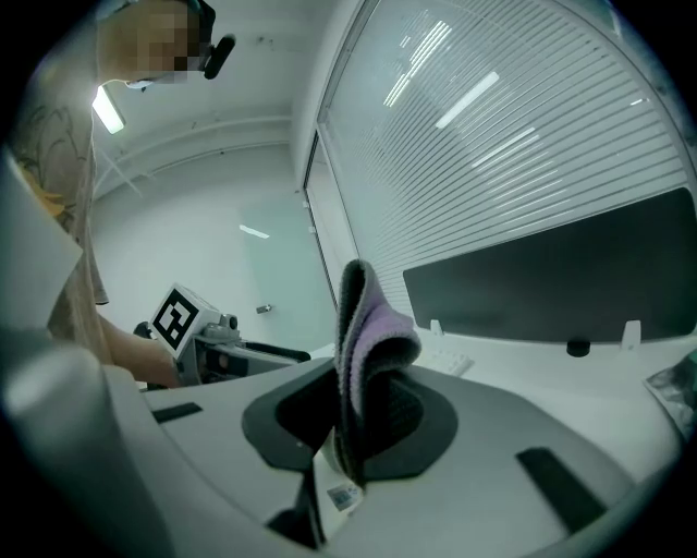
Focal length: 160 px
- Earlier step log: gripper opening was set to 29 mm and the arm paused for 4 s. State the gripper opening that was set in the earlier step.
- 29 mm
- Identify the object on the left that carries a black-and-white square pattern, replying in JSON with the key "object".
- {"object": "cube with a fiducial marker"}
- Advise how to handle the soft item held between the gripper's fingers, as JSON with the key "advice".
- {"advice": "Keep a gentle but steady grip so the fabric doesn't slip, and move it slowly so it doesn't snag on anything."}
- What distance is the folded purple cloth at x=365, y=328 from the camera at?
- 8 centimeters
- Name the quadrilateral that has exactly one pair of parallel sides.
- A trapezoid (trapezium)
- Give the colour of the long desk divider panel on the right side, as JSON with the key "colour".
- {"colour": "dark grey"}
